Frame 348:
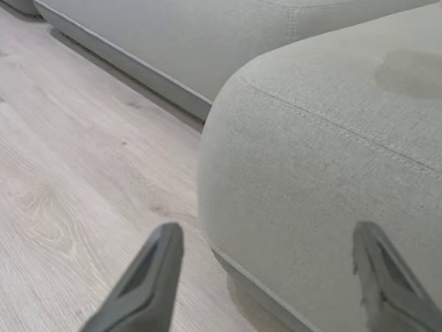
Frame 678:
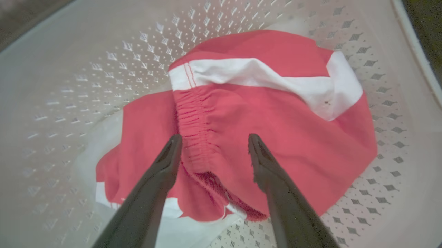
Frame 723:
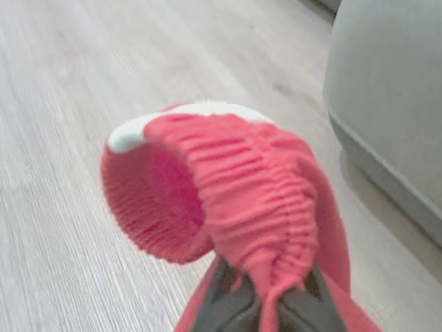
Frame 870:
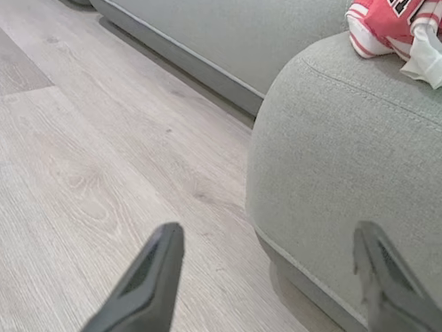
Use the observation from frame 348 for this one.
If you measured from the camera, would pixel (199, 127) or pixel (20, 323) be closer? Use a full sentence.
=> Of pixel (199, 127) and pixel (20, 323), the one in front from the camera's view is pixel (20, 323).
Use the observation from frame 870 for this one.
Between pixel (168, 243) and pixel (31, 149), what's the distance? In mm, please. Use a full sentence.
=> The 3D distance between pixel (168, 243) and pixel (31, 149) comes to 897 mm.
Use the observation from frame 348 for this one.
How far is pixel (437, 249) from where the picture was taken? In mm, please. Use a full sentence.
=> Pixel (437, 249) appears at a camera distance of 324 mm.
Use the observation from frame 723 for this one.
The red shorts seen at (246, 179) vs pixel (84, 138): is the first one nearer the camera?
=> Yes
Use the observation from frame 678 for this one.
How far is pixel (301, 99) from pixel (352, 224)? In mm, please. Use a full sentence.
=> The distance of pixel (301, 99) from pixel (352, 224) is about 121 mm.
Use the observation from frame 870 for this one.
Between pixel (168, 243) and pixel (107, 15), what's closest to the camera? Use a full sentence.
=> Comparing how far pixel (168, 243) and pixel (107, 15) are from the camera, the nearer is pixel (168, 243).
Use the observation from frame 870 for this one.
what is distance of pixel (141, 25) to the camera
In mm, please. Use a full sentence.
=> Pixel (141, 25) is at a depth of 1289 mm.
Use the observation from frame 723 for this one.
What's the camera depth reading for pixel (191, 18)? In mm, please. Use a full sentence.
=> The distance between the lens and pixel (191, 18) is 1041 mm.
